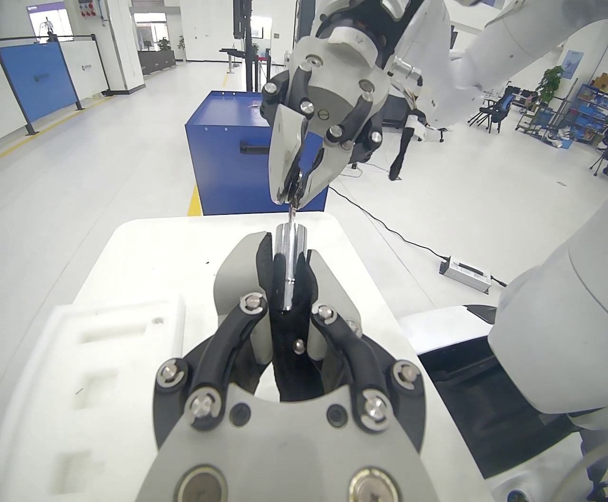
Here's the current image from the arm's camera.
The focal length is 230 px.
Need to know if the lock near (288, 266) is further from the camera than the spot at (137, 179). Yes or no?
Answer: no
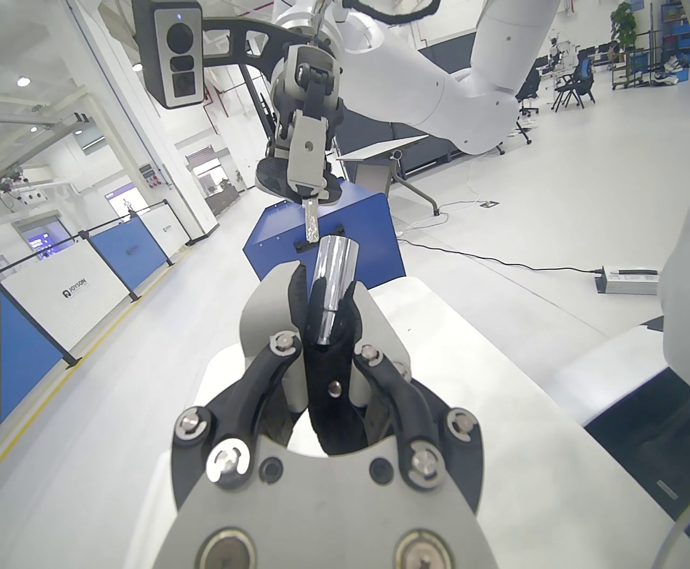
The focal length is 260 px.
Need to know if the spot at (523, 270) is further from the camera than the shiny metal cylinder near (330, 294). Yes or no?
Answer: yes
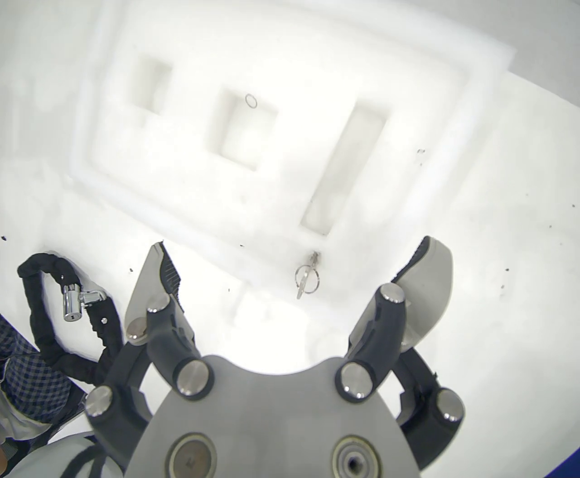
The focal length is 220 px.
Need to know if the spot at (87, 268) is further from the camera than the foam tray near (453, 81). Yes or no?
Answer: yes
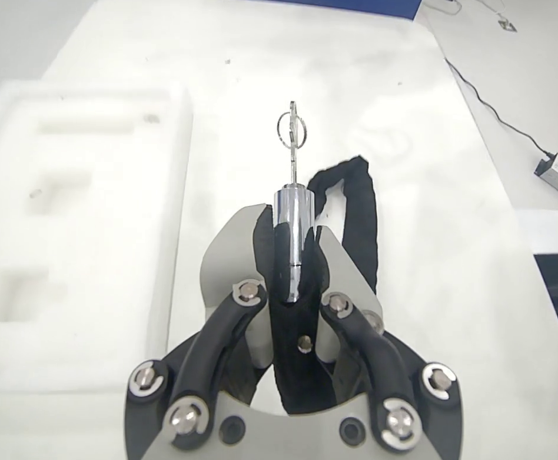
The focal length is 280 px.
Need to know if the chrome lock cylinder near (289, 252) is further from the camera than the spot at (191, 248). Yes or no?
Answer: no
